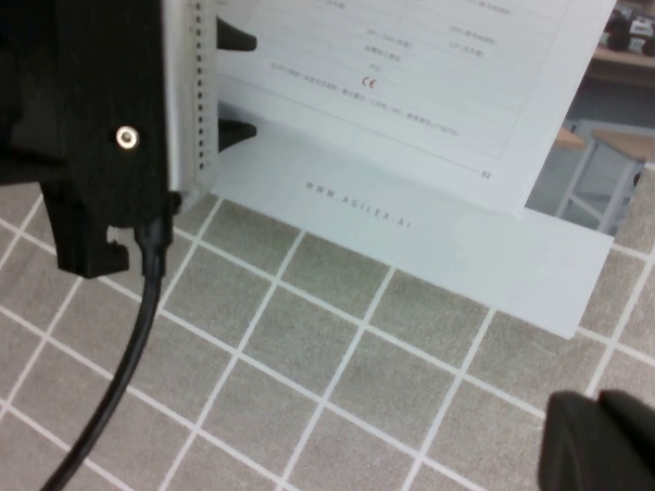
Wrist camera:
Of the spot at pixel (588,462) and the spot at pixel (224,228), which is a longer way from the camera?

the spot at pixel (224,228)

Of the spot at pixel (155,9) and the spot at pixel (256,30), which is a longer way from the camera?

the spot at pixel (256,30)

Of the white sheet at (419,239) and the spot at pixel (611,408), which is a longer way from the camera?

the white sheet at (419,239)

How far is it from the white sheet at (419,239) over to the spot at pixel (256,30)?

136 mm

how far is it the spot at pixel (224,228) to the spot at pixel (155,9)

173 mm

In the actual world, the spot at pixel (611,408) is how far from the spot at pixel (231,230)?

246 mm

